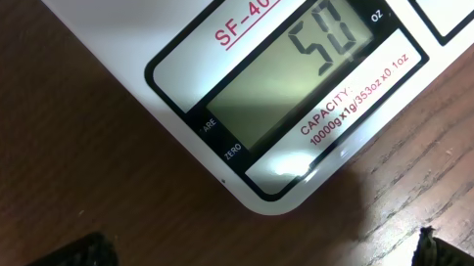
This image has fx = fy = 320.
the display near column 267, row 91 major axis length (inches) = 2.0
the display near column 267, row 91 measured width (inches) = 0.8
dist the display near column 267, row 91 to the scale near column 274, row 59 (inches) = 0.4
